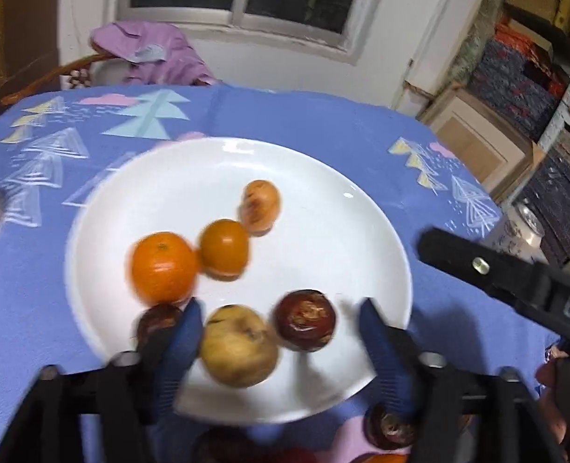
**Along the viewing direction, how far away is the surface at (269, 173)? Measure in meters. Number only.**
0.28

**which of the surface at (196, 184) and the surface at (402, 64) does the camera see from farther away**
surface at (402, 64)

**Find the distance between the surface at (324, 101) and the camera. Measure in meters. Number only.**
0.49

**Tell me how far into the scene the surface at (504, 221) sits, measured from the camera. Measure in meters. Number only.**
0.27

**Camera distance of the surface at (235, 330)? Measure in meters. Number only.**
0.13

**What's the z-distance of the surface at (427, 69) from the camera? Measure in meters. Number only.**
1.17

